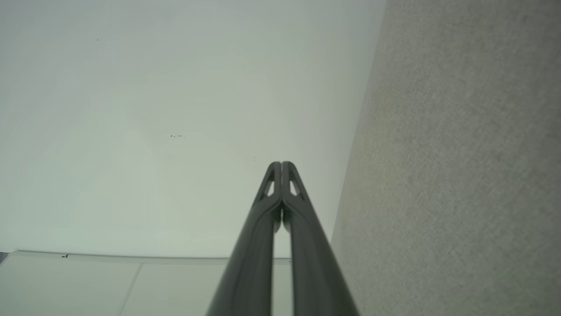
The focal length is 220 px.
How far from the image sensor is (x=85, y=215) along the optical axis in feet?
2.659

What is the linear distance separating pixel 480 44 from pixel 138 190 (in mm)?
895

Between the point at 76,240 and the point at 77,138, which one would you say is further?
the point at 76,240

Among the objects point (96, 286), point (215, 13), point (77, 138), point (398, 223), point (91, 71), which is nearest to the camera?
point (398, 223)

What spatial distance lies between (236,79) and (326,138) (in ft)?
1.027

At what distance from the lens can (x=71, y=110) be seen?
60.8cm

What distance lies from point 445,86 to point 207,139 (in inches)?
24.19

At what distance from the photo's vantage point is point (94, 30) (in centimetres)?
50.8

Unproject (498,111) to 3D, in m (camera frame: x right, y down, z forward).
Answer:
(0.132, -0.027, 0.122)

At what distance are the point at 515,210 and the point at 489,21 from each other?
4.55 inches

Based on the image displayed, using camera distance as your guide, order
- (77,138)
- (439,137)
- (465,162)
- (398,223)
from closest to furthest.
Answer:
(465,162) < (439,137) < (398,223) < (77,138)

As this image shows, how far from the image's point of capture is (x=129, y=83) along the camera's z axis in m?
0.578

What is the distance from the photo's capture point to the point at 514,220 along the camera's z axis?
11.4cm

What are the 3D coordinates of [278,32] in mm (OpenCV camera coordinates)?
(-1, -298, 511)

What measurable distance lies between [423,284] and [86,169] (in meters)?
0.942

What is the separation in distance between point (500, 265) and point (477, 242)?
17mm

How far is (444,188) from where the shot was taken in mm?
163

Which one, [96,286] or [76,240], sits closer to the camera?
[96,286]

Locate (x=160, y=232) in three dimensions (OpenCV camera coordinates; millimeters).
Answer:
(-478, 309, 850)

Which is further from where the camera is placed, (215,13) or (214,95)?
(214,95)

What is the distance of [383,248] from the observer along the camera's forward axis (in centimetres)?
25.5

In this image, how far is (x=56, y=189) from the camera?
2.446 ft

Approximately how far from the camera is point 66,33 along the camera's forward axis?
50.6 cm
